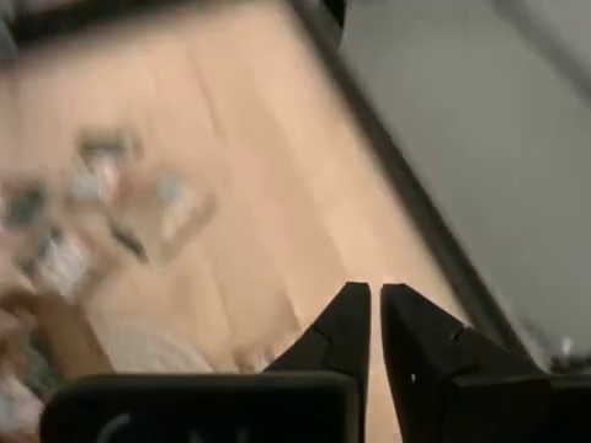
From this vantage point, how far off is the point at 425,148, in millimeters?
1281 mm
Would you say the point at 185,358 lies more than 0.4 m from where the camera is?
No
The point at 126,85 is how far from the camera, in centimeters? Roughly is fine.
40 cm
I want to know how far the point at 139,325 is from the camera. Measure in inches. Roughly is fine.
12 in
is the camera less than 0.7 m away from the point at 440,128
No
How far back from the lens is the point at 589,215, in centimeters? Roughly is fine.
111 cm
